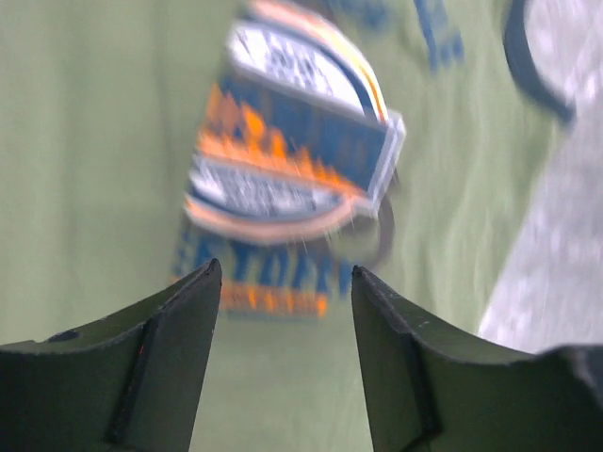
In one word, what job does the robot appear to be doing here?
Folding

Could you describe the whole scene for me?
Two dark gripper fingers reach in from the bottom over a green piece of fabric that looks like a shirt. The fabric has a printed design in blue, orange and white, and a pale grey surface shows on the right. The picture is rather blurry.

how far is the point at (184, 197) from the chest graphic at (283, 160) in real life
6.2cm

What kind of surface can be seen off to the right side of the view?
A pale grey, speckled surface

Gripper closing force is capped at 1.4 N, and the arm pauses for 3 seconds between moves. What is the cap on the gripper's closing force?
1.4 N

